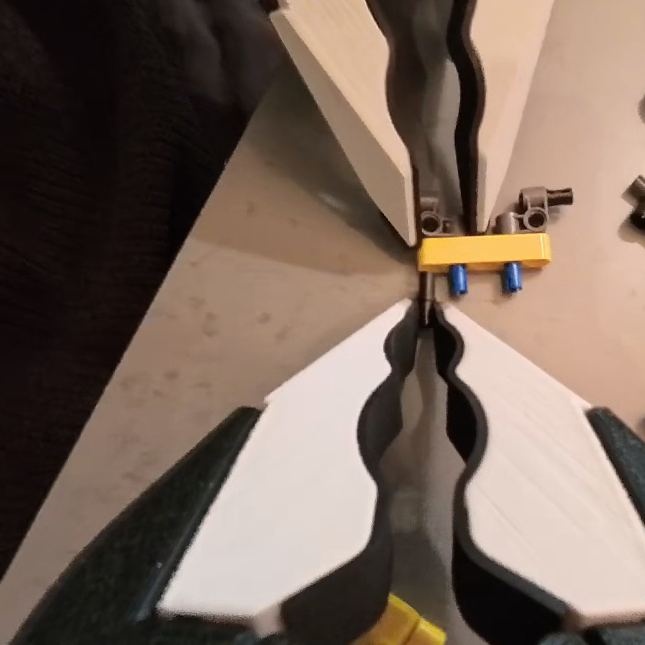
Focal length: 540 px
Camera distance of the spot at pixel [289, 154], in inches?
7.0 inches
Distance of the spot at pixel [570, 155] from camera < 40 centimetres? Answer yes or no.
yes
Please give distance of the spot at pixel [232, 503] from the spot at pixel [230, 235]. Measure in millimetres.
108 millimetres
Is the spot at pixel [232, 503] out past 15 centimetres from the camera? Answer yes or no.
no
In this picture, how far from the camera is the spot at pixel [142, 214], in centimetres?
23.5 centimetres
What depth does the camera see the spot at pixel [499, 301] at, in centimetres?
15.6 centimetres
